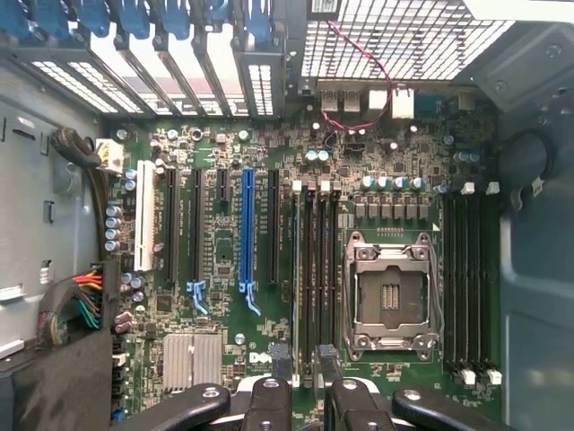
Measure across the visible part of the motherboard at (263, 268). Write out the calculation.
Physical size ≈ 30.7 cm
Endpoints: (122, 271), (496, 264)
Size in the image = sqrt((496 - 122)^2 + (271 - 264)^2) = 374 px
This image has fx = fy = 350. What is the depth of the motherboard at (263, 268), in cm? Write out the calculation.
Depth = focal length * physical size / size in the image = 350 * 30.7 / 374 = 28.7 cm
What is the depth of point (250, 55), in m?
0.187
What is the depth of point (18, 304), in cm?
20.3
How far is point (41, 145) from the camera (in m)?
0.221
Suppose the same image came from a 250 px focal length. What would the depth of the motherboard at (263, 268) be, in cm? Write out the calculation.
Depth = focal length * physical size / size in the image = 250 * 30.7 / 374 = 20.5 cm
